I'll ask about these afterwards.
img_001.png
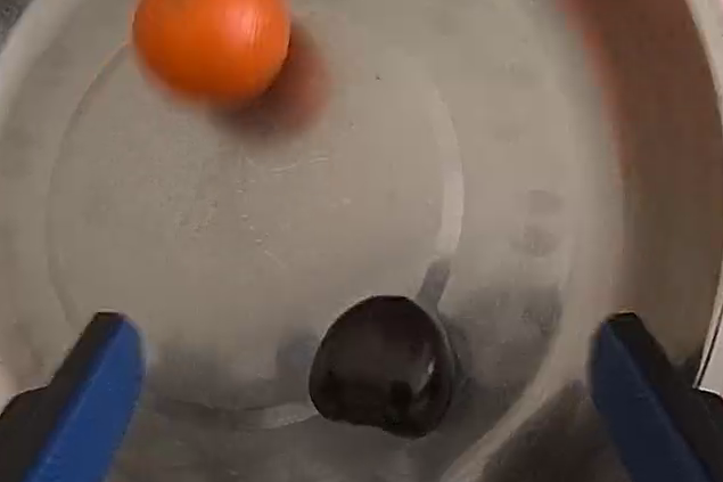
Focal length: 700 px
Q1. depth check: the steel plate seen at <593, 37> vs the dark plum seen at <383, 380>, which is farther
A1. The steel plate

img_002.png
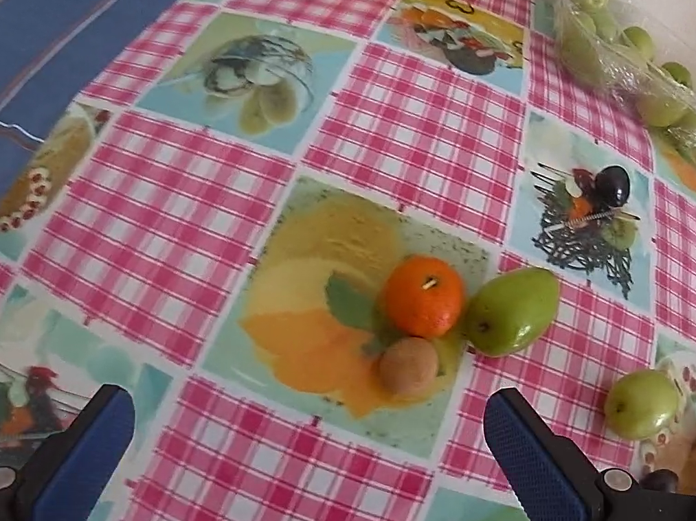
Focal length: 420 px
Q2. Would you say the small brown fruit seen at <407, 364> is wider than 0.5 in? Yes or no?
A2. Yes

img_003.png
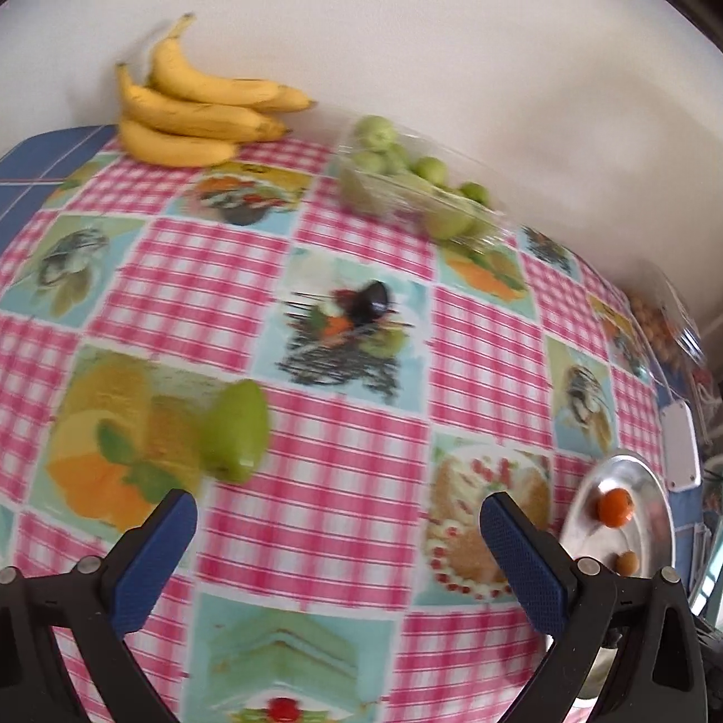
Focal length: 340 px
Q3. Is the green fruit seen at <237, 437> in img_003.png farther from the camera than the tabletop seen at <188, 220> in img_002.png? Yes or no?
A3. No

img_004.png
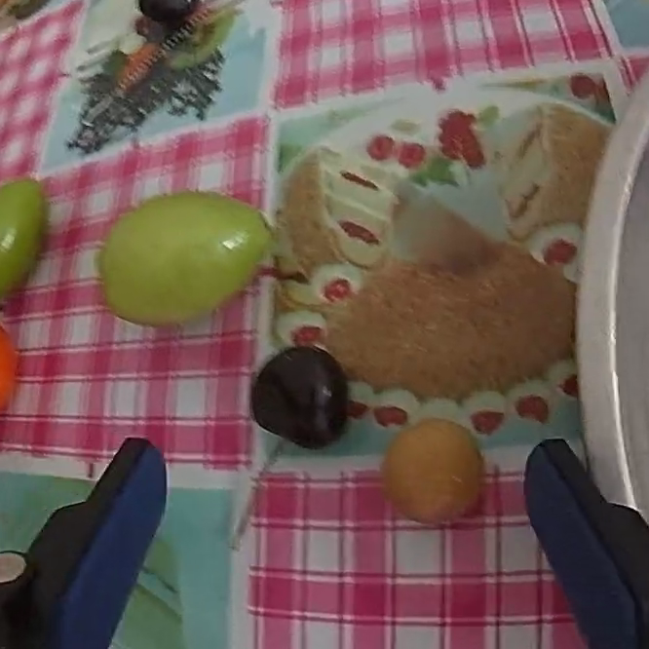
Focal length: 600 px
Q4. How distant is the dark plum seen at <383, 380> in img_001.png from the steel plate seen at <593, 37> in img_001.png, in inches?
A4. Roughly 3.5 in

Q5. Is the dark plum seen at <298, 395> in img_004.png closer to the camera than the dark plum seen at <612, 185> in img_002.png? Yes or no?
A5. Yes

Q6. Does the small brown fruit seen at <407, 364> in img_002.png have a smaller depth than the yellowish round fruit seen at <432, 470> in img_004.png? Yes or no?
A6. No

